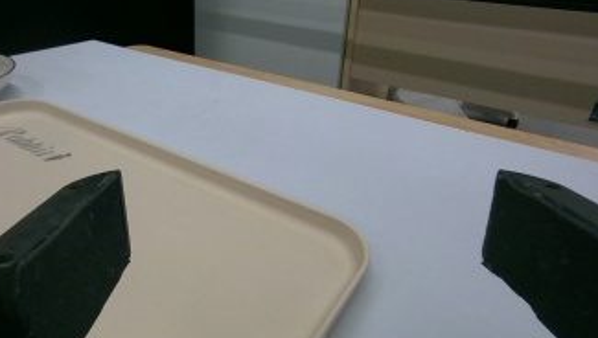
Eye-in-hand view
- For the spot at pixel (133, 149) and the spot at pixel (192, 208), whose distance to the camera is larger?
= spot at pixel (133, 149)
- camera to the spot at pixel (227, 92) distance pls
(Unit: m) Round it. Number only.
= 0.47
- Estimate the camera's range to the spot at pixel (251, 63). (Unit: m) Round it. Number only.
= 1.67
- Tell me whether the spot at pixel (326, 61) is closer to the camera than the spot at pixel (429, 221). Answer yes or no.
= No.
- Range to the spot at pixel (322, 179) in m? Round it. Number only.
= 0.31
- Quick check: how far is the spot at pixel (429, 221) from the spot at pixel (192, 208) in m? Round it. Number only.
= 0.16
